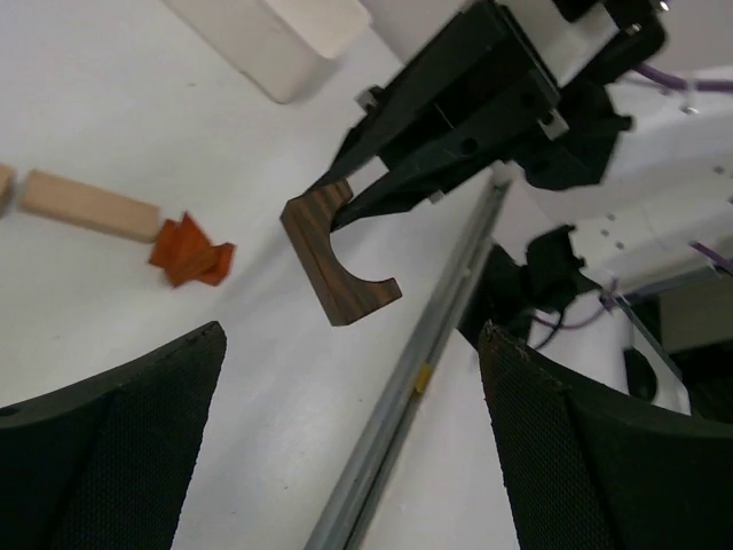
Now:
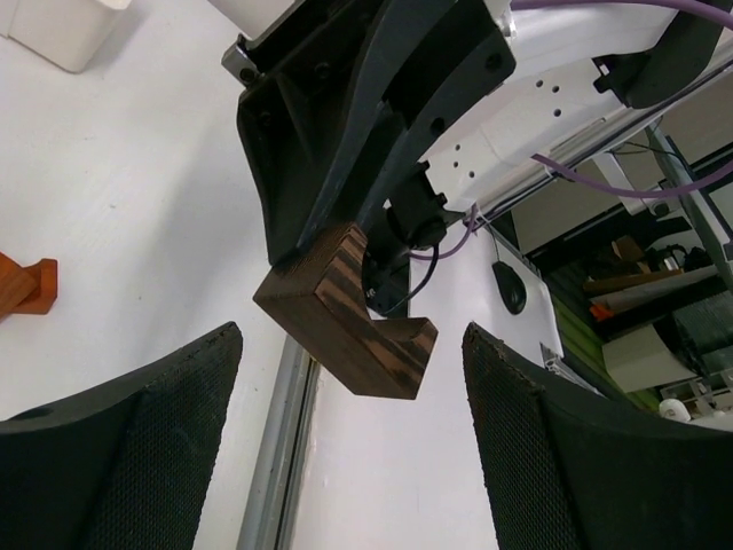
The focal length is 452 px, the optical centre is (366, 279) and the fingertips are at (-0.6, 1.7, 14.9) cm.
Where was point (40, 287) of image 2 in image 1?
[219, 263]
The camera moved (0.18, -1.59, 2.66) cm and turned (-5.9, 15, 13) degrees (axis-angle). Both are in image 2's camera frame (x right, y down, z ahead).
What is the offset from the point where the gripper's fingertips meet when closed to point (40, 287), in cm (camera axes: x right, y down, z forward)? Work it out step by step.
Same point in image 1: (219, 263)
Lens distortion: small, but there's too little parallax to triangulate reliably
Depth by eye ≈ 29.5 cm
Right of the camera ≈ -21.6 cm
Down from the camera ≈ 0.5 cm
From the fingertips = (right, down, depth) - fingertips = (-21.6, 0.5, 29.5) - (-0.6, 1.7, 14.9) = (-21.0, -1.2, 14.6) cm
Would closing now pinch that exact spot? no
